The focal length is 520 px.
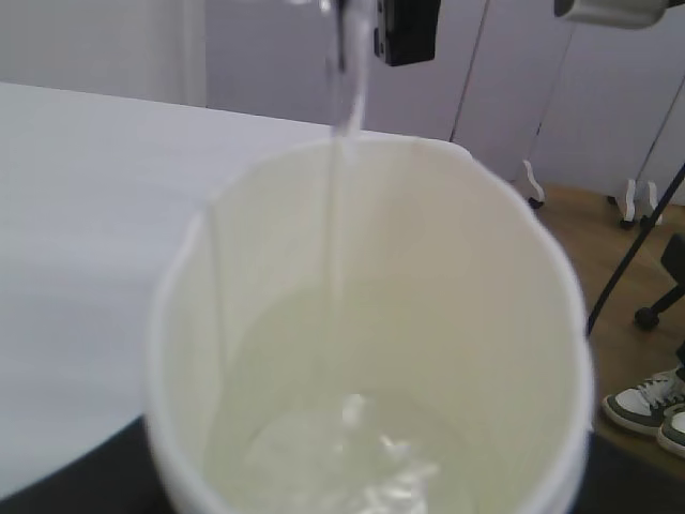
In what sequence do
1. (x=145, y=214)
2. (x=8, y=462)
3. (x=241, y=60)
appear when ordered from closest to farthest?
(x=8, y=462) < (x=145, y=214) < (x=241, y=60)

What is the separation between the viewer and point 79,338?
0.25 metres

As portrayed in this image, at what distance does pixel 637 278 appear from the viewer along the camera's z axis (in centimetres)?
142.0

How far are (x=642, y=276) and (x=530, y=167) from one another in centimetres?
42.7

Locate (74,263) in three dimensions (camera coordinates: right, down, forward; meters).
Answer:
(-0.147, 0.013, 0.292)

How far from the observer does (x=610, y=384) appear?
3.555 ft

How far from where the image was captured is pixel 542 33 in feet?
4.50

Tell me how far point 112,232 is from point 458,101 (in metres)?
1.25

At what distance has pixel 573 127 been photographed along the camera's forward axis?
1.54 m

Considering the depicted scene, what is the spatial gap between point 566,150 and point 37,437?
1.62m

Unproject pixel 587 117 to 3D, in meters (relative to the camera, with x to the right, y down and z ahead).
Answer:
(0.703, -0.352, 1.527)

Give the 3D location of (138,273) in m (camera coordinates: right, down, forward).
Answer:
(-0.112, 0.019, 0.291)

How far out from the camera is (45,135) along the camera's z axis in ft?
1.37

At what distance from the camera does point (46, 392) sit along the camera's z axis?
0.723 ft

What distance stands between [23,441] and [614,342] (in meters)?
1.25

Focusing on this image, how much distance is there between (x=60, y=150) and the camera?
0.40m

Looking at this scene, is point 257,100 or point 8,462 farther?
point 257,100

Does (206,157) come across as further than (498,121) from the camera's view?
No

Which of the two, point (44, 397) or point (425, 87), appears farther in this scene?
point (425, 87)

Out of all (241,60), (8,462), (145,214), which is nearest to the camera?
(8,462)

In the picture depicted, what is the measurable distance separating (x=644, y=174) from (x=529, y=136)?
0.42 metres

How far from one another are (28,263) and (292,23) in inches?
42.54

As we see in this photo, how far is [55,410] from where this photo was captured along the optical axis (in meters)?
0.21
